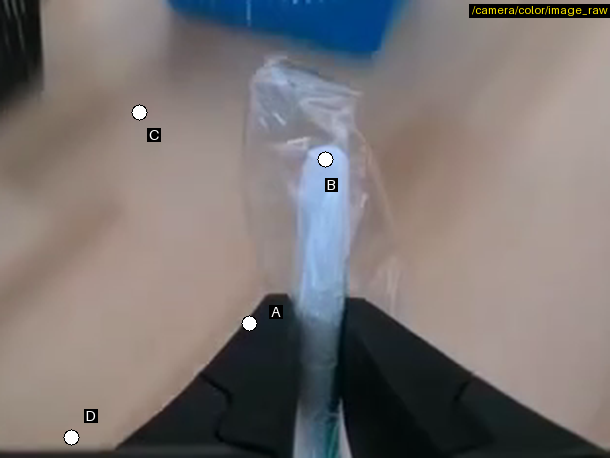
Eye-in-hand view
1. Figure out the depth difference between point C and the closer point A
about 0.212 meters
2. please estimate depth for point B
about 0.110 meters
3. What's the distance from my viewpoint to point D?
about 0.216 meters
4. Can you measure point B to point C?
about 0.220 meters
